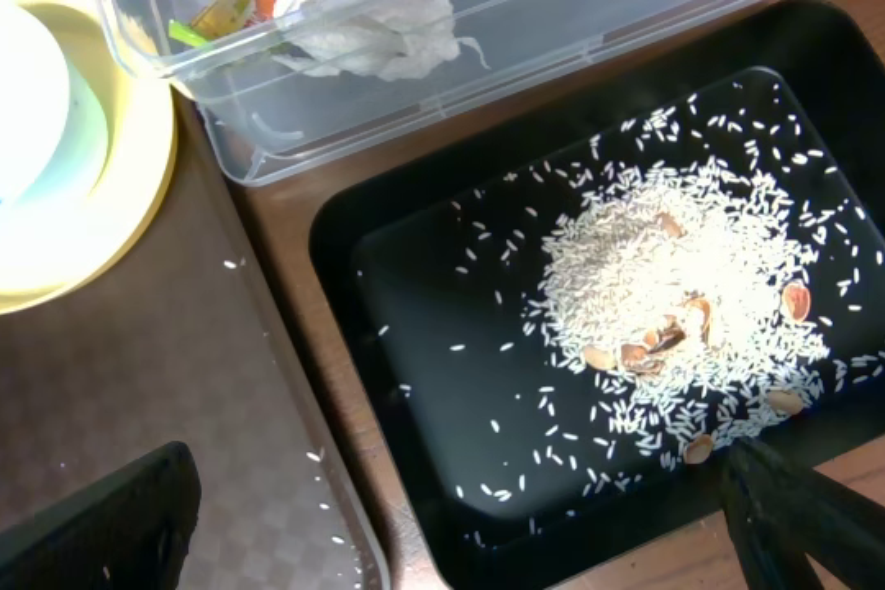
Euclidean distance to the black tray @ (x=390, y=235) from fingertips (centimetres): 19.3
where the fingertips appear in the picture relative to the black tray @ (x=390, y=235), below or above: below
